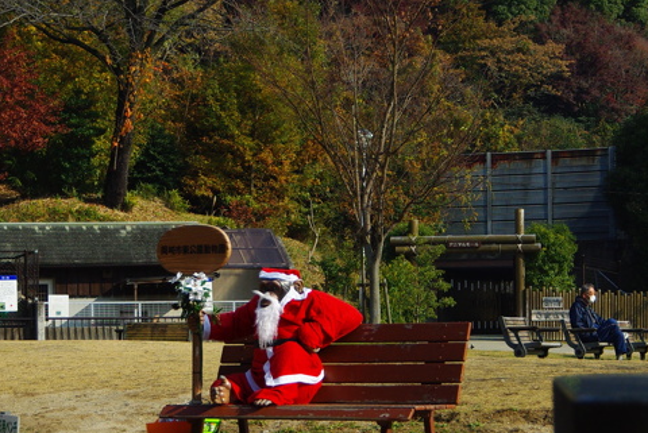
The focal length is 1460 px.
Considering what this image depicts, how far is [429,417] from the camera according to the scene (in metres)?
11.1

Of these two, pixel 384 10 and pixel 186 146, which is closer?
pixel 384 10

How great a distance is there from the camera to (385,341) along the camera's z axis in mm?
11738

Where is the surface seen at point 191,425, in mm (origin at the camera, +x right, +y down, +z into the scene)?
(-1019, 1602, 11066)

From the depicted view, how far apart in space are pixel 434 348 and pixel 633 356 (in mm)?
15913

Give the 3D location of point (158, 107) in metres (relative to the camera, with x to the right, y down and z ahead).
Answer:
(-4.93, -3.25, 43.51)

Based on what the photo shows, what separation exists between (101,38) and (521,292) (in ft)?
45.2

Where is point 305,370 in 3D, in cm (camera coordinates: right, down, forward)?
(-14, 120, 1132)

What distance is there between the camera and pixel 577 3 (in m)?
65.4

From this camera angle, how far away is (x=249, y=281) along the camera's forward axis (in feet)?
128

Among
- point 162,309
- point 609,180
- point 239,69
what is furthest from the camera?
point 609,180

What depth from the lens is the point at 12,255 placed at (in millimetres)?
37423

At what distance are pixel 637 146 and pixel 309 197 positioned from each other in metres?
17.8

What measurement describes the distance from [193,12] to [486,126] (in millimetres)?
11041

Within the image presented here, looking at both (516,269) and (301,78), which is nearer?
(301,78)

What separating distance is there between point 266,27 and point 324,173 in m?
6.65

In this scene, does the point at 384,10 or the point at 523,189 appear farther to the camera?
the point at 523,189

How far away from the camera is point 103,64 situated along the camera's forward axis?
42.3m

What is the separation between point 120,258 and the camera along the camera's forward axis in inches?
1534

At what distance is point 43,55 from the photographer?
43.5m

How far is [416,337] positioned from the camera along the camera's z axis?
11.6 m

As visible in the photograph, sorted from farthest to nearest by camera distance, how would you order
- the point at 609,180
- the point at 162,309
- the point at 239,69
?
the point at 609,180, the point at 239,69, the point at 162,309

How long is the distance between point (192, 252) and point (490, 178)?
4387 centimetres
